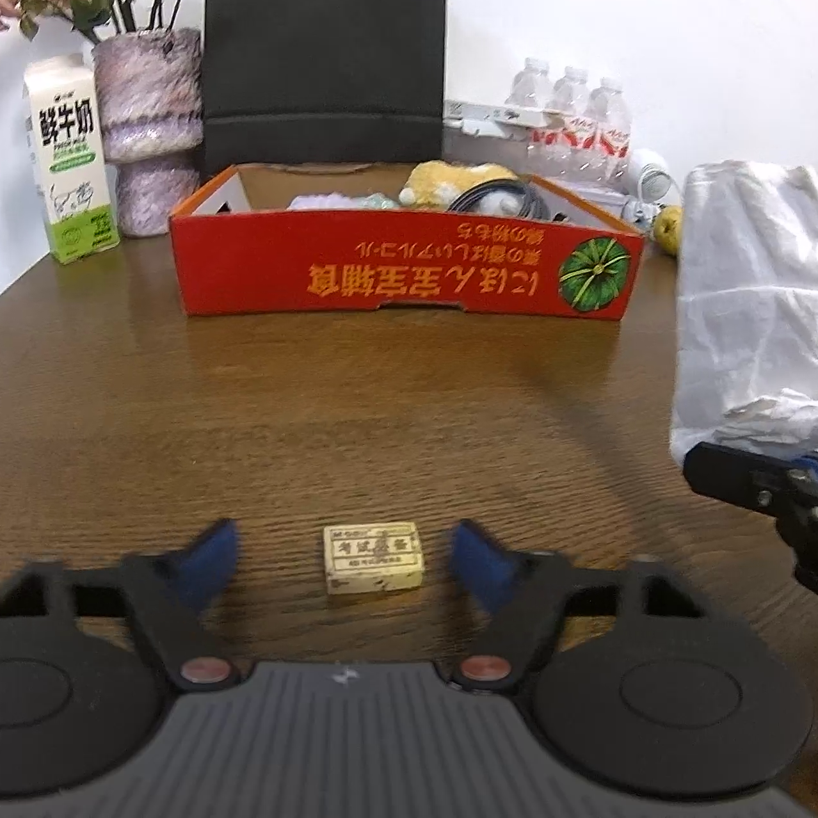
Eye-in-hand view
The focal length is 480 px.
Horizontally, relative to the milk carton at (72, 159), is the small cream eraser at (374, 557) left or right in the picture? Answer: Right
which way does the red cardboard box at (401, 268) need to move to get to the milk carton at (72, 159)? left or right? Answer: Left
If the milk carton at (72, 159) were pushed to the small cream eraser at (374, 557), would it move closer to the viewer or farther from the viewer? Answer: Closer
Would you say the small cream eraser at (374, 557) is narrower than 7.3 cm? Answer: Yes
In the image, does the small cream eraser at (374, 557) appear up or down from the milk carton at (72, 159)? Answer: Down
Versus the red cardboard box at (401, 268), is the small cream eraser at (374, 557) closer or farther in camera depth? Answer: Closer
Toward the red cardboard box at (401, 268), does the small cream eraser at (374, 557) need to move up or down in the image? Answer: Up
